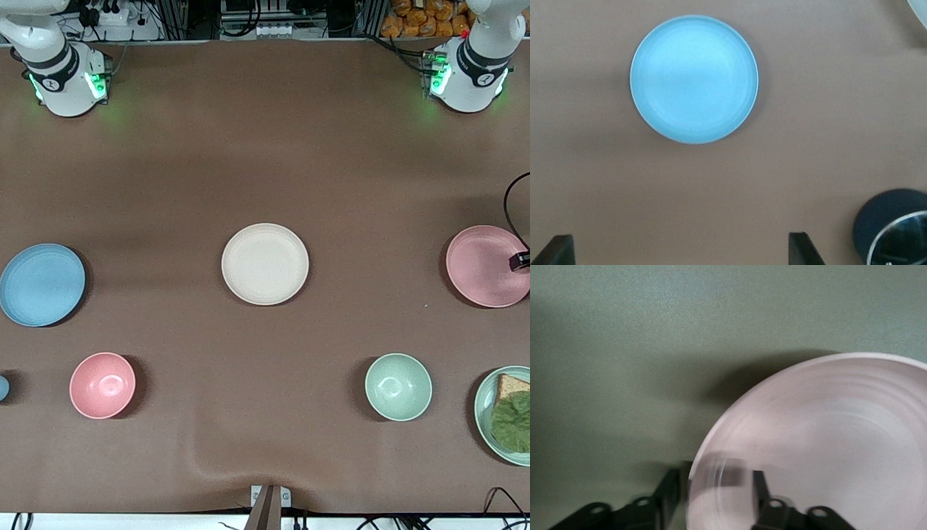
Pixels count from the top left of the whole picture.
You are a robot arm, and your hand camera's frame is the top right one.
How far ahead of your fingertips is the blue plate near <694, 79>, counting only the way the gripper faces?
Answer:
42.7 cm
